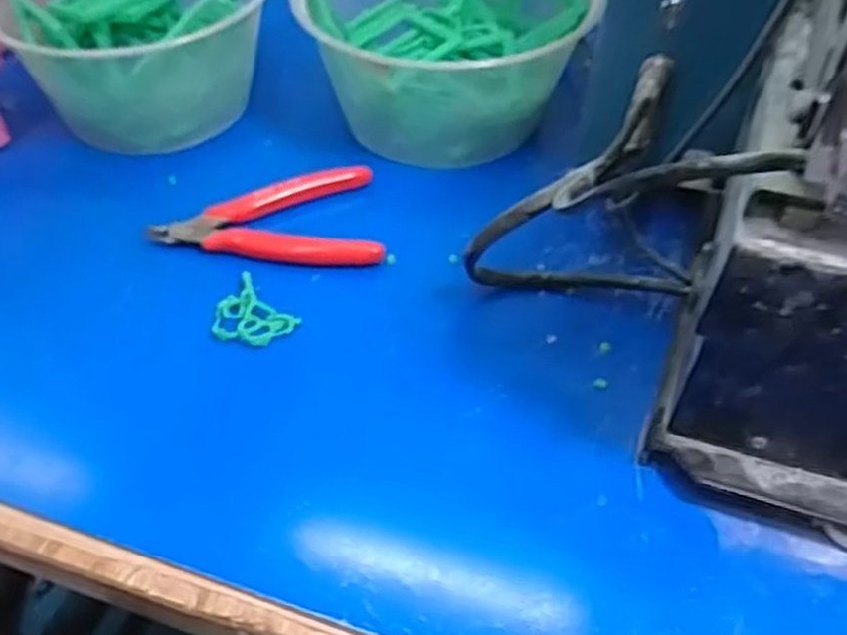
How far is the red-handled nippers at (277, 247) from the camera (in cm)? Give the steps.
Edge pixels: (157, 242), (378, 242)
Actual span: about 12.0 cm
Span in the image = 378 - 157 = 221 px
Focal length: about 790 px
Distance = focal length * actual span / span in the image = 790 * 12.0 / 221 = 42.9 cm
